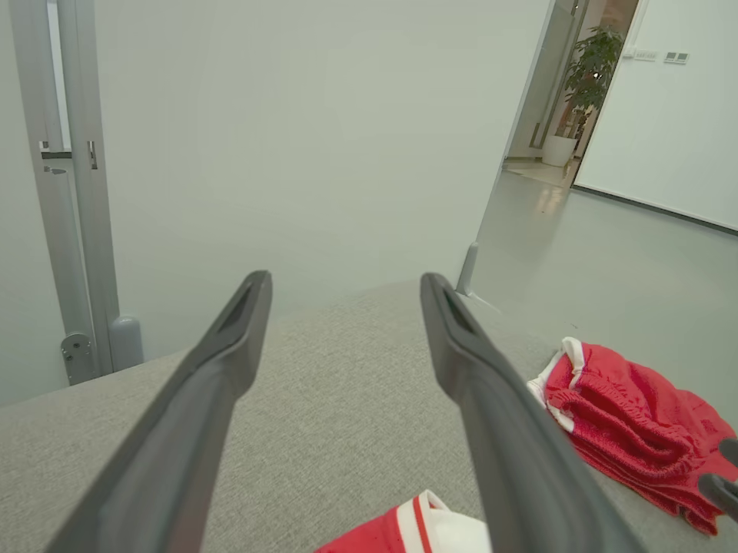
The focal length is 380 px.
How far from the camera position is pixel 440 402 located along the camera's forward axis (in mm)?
326

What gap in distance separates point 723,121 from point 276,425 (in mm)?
4205

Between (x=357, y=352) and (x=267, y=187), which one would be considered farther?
(x=267, y=187)

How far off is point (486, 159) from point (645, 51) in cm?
323.5

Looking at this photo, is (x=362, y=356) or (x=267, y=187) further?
(x=267, y=187)

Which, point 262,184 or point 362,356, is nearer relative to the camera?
point 362,356

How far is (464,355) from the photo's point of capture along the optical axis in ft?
0.27

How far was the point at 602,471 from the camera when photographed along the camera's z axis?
0.30 metres

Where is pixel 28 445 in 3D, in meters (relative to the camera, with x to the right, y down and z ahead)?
(-0.219, 0.111, 0.219)

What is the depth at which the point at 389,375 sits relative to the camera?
1.132ft

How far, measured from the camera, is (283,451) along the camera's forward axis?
9.85 inches

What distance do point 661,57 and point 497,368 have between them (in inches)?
166.74

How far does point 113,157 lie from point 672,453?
25.04 inches

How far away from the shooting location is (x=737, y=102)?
2870 millimetres

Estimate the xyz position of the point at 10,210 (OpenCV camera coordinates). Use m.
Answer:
(-0.416, -0.077, 0.384)

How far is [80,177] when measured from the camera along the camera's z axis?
0.42 metres

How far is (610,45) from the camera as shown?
3518 millimetres
